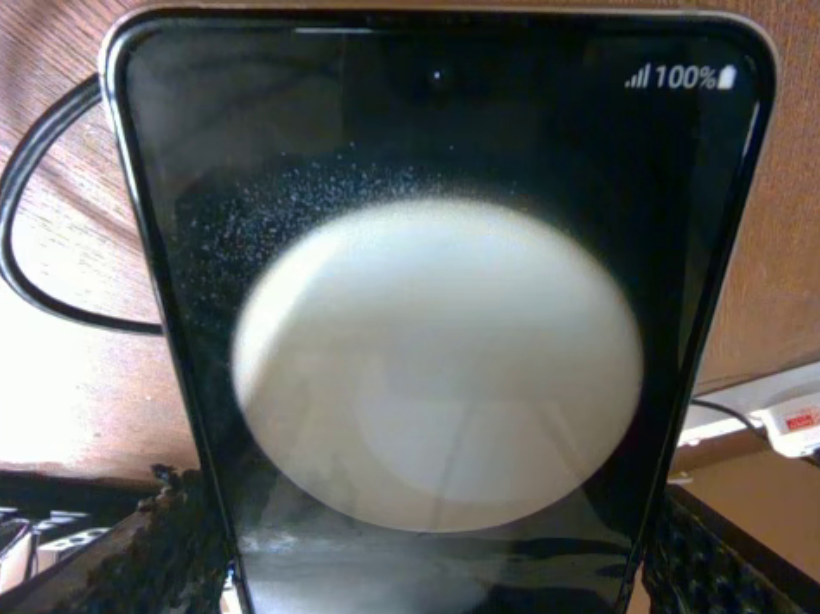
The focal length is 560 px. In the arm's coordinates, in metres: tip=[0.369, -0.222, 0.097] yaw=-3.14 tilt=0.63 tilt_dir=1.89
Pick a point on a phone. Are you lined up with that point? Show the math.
Phone: pixel (566, 121)
Going straight down, the gripper lands at: (439, 510)
Gap right in the image: about 0.018 m
Gap up in the image: about 0.058 m
Image right, in the arm's axes = (cos(yaw), sin(yaw)) = (cos(-3.14), sin(-3.14)) = (-1.000, -0.002)
Image up, in the arm's axes = (-sin(yaw), cos(yaw)) = (0.002, -1.000)
Move = gap right * image right + gap up * image up = 0.018 * (-1.000, -0.002) + 0.058 * (0.002, -1.000) = (-0.018, -0.058) m
New position = tip + move = (0.369, -0.222) + (-0.018, -0.058) = (0.351, -0.280) m
Distance to move = sqrt((-0.018)^2 + (-0.058)^2) = 0.061 m
Lined up (within 0.02 m)? 0.061 >= 0.02, so no
